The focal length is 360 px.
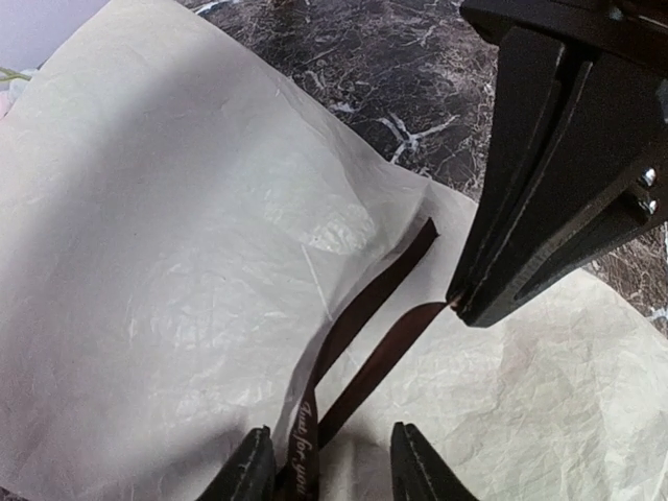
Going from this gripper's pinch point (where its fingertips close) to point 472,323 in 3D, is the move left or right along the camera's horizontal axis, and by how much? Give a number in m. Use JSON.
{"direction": "right", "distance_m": 0.039}

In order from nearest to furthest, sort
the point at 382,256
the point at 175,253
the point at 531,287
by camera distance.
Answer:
the point at 531,287
the point at 175,253
the point at 382,256

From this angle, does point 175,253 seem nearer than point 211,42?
Yes

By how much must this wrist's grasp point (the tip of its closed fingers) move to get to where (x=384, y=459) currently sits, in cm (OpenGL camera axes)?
(1.7, -1.2, -0.8)

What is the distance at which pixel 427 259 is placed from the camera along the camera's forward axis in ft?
0.470

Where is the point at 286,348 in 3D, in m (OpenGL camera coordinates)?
(-0.012, -0.031, -0.111)

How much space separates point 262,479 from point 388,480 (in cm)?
4.2

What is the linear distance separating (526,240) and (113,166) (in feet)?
0.447

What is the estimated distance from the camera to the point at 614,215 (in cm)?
8.2

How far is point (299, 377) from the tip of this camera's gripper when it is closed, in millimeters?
23

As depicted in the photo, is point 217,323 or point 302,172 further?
point 302,172

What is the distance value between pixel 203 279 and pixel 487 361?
0.349 feet

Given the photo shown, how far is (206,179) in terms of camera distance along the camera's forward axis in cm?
12.9

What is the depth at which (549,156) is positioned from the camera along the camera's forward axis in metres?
0.066

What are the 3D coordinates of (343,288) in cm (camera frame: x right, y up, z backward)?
(0.7, -1.3, -12.9)

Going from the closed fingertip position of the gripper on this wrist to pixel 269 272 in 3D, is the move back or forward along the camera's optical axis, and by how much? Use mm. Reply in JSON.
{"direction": "forward", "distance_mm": 31}

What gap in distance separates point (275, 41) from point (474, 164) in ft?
0.597

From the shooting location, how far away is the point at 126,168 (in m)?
0.118

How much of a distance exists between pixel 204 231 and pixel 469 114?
19.4 cm

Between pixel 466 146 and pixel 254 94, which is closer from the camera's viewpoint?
pixel 254 94

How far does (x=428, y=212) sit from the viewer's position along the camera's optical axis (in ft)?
0.511

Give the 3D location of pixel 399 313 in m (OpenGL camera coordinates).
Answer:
(0.027, -0.023, -0.128)

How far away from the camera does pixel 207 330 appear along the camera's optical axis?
0.353ft

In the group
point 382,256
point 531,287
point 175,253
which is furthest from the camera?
point 382,256

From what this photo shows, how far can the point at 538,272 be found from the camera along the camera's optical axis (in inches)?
3.58

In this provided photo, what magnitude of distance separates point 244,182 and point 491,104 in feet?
0.645

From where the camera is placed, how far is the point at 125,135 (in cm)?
12.2
